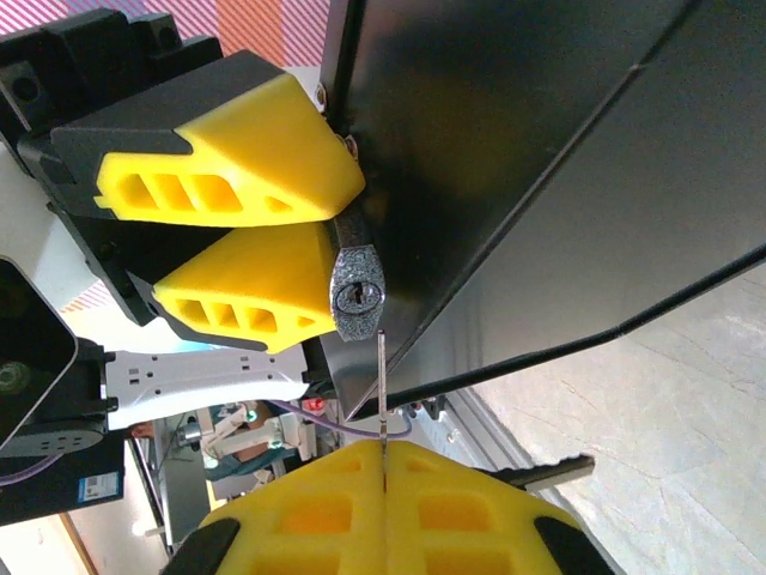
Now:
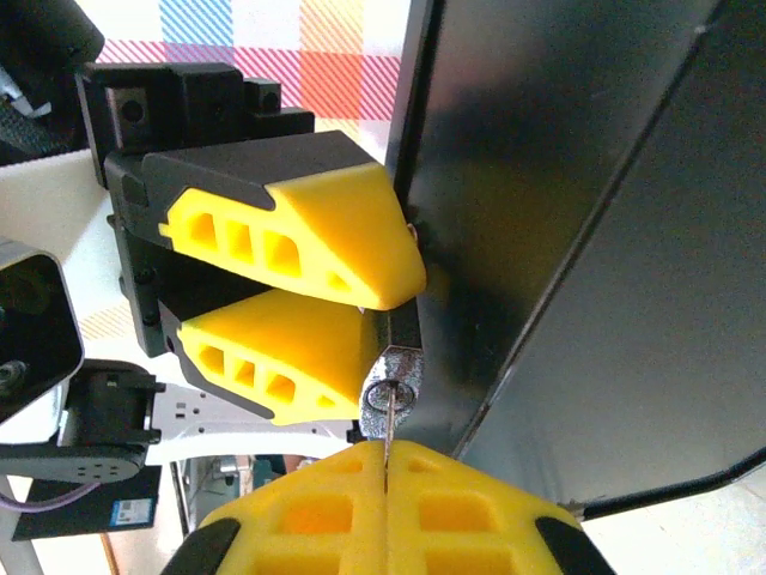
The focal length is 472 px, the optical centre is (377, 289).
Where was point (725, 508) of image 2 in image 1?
[620, 359]
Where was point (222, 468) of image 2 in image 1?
[186, 436]
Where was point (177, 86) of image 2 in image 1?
moved
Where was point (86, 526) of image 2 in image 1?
[53, 506]
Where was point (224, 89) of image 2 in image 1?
moved
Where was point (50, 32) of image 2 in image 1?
out of view
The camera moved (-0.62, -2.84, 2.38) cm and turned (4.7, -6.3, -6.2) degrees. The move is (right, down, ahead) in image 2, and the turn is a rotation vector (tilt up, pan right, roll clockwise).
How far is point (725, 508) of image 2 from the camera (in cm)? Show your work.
Match in image 1: (620, 359)
Lens distortion: small
Corrected for the turn = (620, 359) rotated by (-4.7, 6.3, 6.2) degrees = (683, 436)
Disparity in y = 436 - 508 = -72 px
Pixels from centre = 436 - 289 = 147 px
Depth = (focal length · move down - pixels from centre · move ahead) / disparity = (472 · (-2.84) - 147 · 2.38) / (-72) = (-1340.48 - 349.86) / (-72) = -1690.34 / (-72) = 23.5 cm
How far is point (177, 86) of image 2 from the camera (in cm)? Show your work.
Match in image 1: it moved, so can't triangulate
Depth by eye ≈ 13.6 cm
